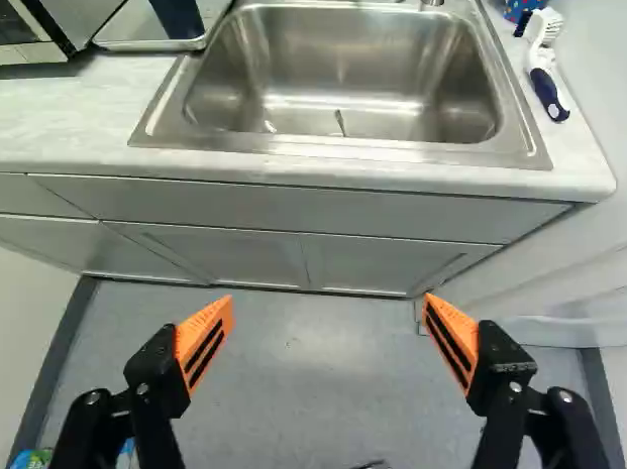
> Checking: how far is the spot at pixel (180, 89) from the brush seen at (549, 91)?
About 61.2 centimeters
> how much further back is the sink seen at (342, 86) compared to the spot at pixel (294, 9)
About 12.2 centimeters
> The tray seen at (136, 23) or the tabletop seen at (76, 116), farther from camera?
The tray
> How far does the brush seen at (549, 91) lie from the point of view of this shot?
About 37.1 centimeters
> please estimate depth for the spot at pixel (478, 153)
About 34.6 centimeters
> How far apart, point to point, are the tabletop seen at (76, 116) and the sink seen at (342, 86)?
About 58.0 centimeters
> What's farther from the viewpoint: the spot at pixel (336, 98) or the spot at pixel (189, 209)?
The spot at pixel (336, 98)
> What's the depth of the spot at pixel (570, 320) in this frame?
About 41.3 centimeters
